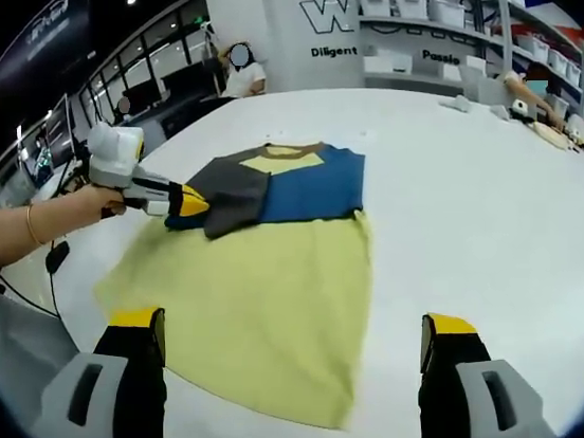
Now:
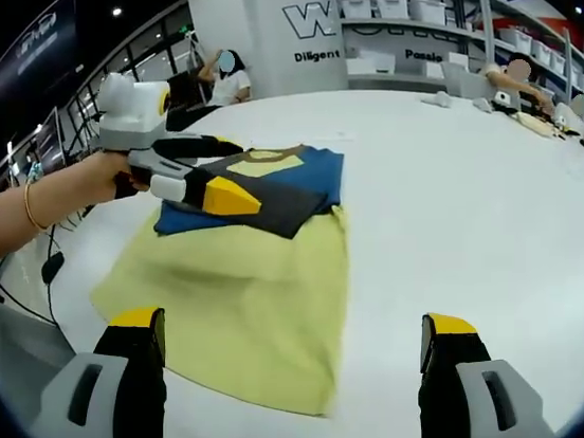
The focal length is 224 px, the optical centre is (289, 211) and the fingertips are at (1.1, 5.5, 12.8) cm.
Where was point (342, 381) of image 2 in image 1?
[360, 393]
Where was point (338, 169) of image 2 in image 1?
[359, 171]
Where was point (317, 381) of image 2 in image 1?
[333, 392]
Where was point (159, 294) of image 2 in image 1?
[166, 290]
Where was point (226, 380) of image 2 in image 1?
[237, 388]
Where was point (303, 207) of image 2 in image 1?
[323, 209]
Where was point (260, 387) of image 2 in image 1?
[273, 397]
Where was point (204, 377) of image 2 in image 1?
[213, 383]
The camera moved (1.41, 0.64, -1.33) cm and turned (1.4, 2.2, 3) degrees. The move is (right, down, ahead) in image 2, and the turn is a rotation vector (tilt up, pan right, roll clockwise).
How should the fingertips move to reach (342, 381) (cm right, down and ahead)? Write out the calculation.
Same point in image 1: (360, 393)
Lens distortion: too large to triangulate
Estimated depth ≈ 13.8 cm
Right of the camera ≈ 4.2 cm
Down from the camera ≈ 13.6 cm
Offset = (right, down, depth) − fingertips = (4.2, 13.6, 13.8) − (1.1, 5.5, 12.8) = (3.1, 8.1, 1.0) cm
If I closed now, would that point be between the fingertips? no
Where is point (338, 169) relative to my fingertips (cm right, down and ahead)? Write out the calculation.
Same point in image 1: (359, 171)
Lens distortion: small
Corrected for the turn = (359, 171) rotated by (-1.4, -2.2, -3) degrees = (347, 174)
Shift in x = 347 − 338 = 9 px, too small to triangulate
Estimated depth ≈ 35.7 cm
Right of the camera ≈ 8.0 cm
Down from the camera ≈ -6.9 cm
Offset = (right, down, depth) − fingertips = (8.0, -6.9, 35.7) − (1.1, 5.5, 12.8) = (6.9, -12.4, 22.9) cm
If I closed now, would that point be between the fingertips? no
